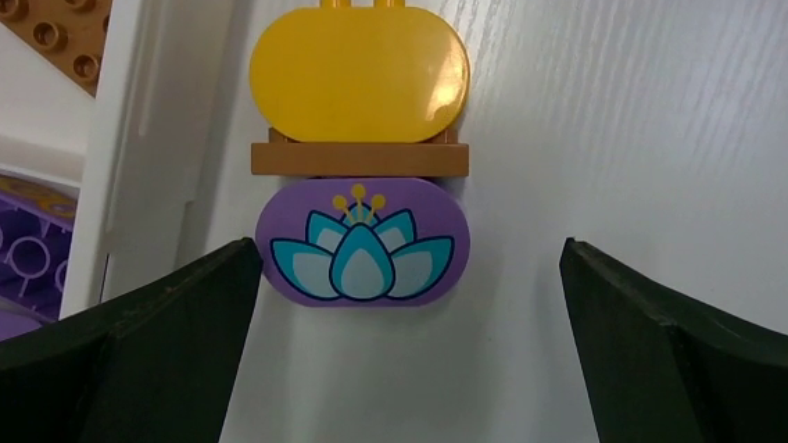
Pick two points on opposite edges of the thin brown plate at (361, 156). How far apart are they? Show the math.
True size ≈ 6.3 cm
Opposite edges: (251, 151), (468, 166)
Size in the image = √((468 − 251)² + (166 − 151)²) = 218 px
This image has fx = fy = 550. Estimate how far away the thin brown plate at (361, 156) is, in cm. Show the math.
Distance = focal length × true size / size in the image = 550 × 6.3 / 218 = 15.9 cm
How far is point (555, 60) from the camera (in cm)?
18.1
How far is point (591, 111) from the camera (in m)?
0.18
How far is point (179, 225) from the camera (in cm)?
18.3
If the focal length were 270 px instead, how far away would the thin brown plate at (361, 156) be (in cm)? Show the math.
Distance = focal length × true size / size in the image = 270 × 6.3 / 218 = 7.8 cm
